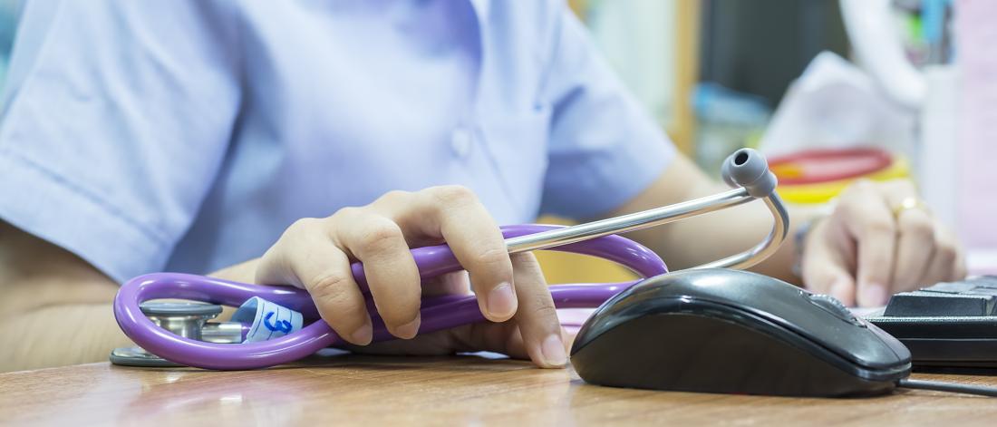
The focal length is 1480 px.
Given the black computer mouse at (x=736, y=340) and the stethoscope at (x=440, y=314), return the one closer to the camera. the black computer mouse
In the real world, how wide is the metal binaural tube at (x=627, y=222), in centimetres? 0.6 centimetres
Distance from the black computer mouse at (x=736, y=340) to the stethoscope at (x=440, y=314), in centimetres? 13.6 centimetres
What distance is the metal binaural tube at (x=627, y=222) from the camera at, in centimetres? 52.2 centimetres
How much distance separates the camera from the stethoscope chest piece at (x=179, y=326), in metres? 0.539 metres
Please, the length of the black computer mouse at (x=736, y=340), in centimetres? 10.2 centimetres
